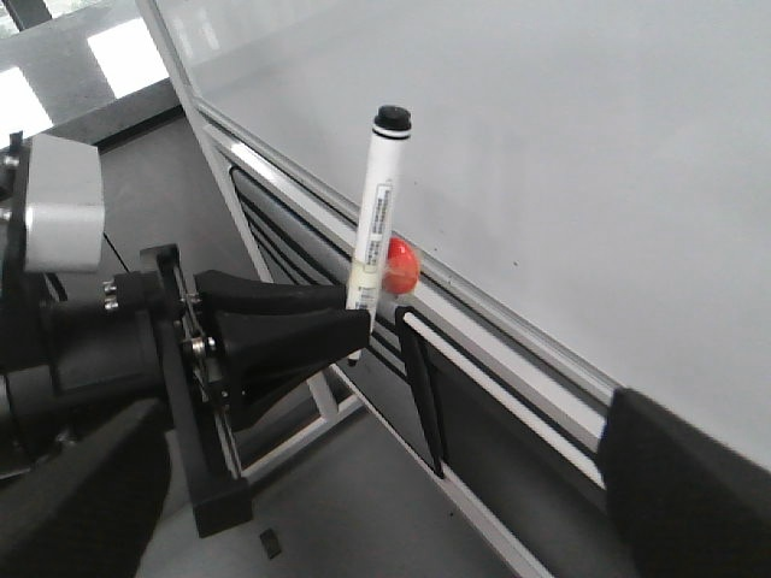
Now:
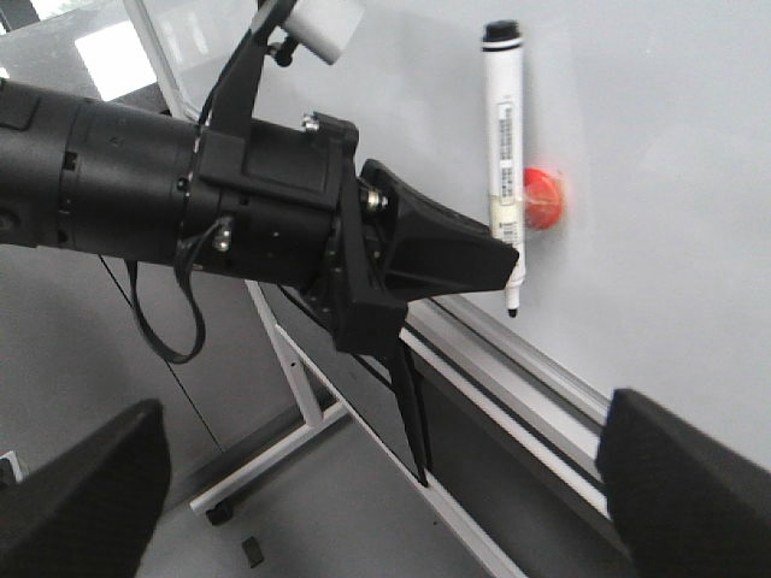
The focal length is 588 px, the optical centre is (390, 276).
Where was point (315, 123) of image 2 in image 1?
moved
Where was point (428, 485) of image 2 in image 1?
[444, 477]
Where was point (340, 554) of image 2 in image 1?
[358, 545]
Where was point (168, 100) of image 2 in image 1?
[180, 96]
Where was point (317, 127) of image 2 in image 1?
moved
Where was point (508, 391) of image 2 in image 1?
[526, 384]
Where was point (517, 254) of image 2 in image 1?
moved
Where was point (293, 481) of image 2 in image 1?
[310, 472]
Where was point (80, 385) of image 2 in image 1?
hidden
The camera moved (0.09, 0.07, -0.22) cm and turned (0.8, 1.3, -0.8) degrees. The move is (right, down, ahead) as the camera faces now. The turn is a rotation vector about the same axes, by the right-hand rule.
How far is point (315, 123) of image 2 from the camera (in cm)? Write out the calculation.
Same point in image 1: it moved, so can't triangulate
Estimated depth ≈ 23.1 cm
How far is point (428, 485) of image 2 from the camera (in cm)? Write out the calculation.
Same point in image 1: (444, 477)
Lens distortion: small
Corrected for the turn = (444, 477) rotated by (-0.8, -1.3, 0.8) degrees = (428, 486)
Parallax in y = 486 - 485 = 1 px, too small to triangulate
Estimated depth ≈ 73.5 cm
